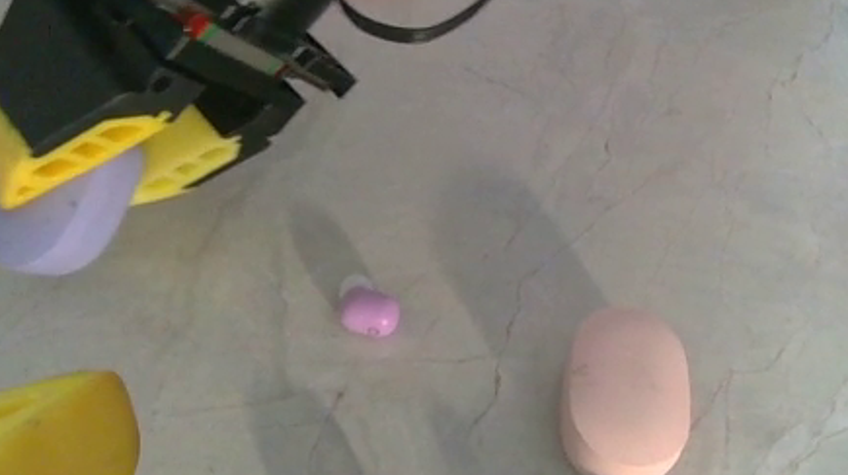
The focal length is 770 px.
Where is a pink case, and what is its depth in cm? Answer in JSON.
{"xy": [626, 396], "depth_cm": 24.3}
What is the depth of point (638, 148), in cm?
37.4
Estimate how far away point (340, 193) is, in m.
0.323
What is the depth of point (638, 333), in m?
0.262
